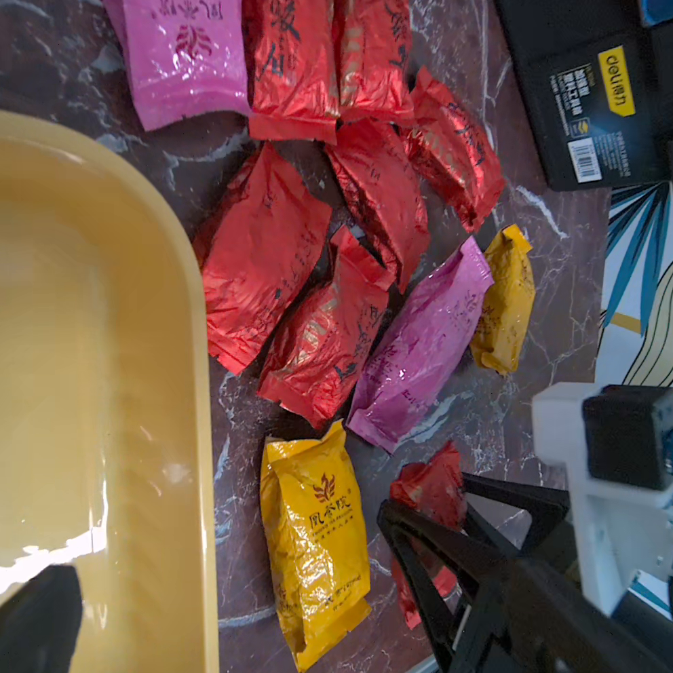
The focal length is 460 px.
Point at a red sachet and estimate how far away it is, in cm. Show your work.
Location: (260, 242)
Endpoints: (202, 226), (299, 290)
Size in the image = sqrt((299 - 202)^2 + (290 - 226)^2) = 116 px
Physical size ≈ 5.5 cm
Distance = focal length * physical size / size in the image = 460 * 5.5 / 116 = 21.8 cm
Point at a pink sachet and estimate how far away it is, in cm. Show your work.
Location: (413, 361)
Endpoints: (363, 439), (482, 254)
Size in the image = sqrt((482 - 363)^2 + (439 - 254)^2) = 220 px
Physical size ≈ 14.1 cm
Distance = focal length * physical size / size in the image = 460 * 14.1 / 220 = 29.5 cm
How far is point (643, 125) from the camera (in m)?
0.370
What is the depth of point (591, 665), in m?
0.071
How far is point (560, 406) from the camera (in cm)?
18.7
